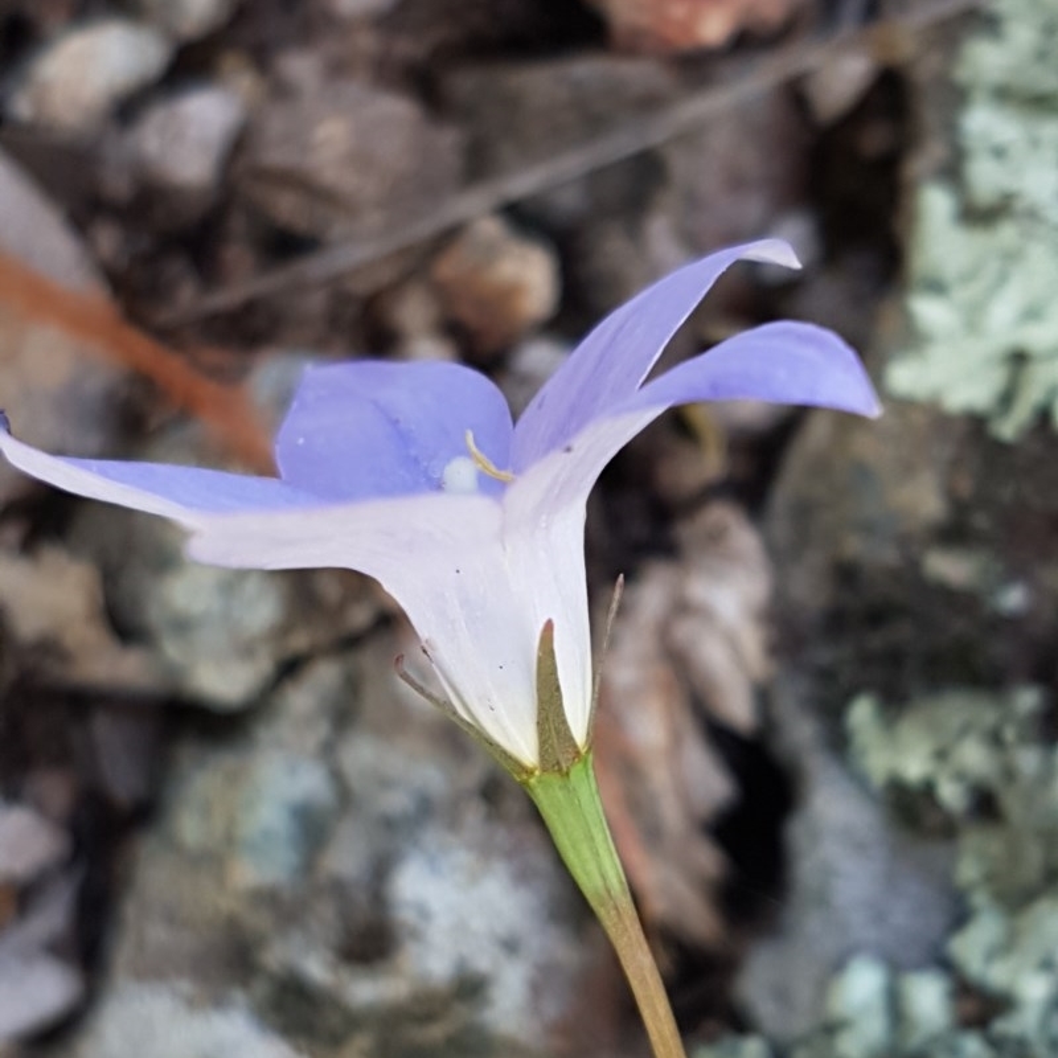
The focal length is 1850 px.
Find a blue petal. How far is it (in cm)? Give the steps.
Location: (692, 381)
Edge pixels: (504, 500), (845, 344)
Size in pixels = √((845 − 504)² + (500 − 344)²) = 375 px
Actual size ≈ 1.1 cm
Depth = focal length × actual size / size in pixels = 1850 × 1.1 / 375 = 5.4 cm
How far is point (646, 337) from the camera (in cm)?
6.4
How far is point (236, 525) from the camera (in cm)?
5.5
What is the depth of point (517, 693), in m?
0.067
